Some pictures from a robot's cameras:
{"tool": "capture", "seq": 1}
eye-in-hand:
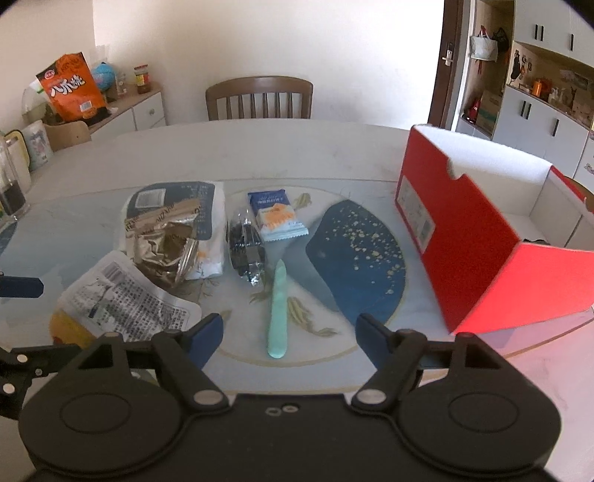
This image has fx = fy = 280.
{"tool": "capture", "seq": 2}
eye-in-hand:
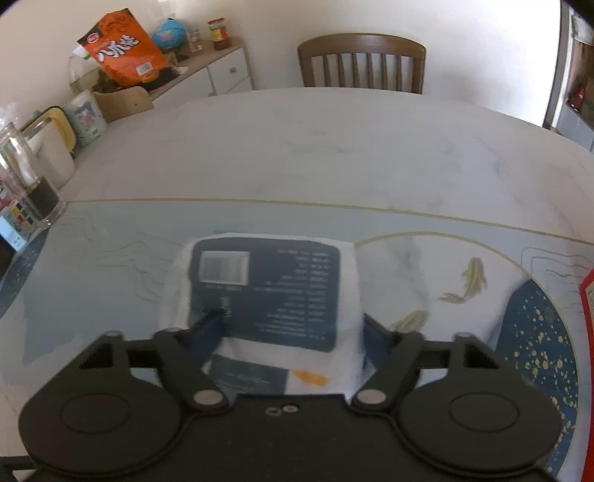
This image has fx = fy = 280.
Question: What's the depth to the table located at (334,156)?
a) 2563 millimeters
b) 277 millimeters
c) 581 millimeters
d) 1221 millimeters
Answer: b

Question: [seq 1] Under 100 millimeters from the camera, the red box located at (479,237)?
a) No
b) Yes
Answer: a

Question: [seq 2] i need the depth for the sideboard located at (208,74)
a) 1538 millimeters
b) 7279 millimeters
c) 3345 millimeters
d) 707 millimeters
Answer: d

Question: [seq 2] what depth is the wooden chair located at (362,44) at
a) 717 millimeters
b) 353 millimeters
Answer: a

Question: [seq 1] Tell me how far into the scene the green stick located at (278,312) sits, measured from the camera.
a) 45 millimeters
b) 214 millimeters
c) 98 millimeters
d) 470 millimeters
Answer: b

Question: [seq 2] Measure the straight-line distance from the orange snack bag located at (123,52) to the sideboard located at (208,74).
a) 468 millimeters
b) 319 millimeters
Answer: b

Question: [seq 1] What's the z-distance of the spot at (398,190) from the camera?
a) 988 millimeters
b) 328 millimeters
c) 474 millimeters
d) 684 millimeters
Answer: b

